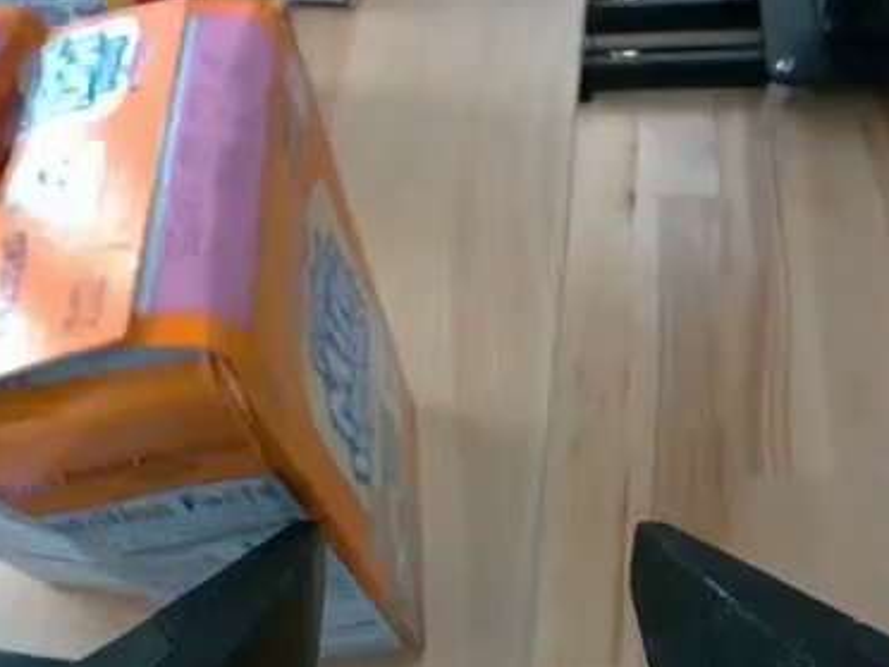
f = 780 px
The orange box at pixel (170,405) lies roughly 4.9 cm from the fingertips.
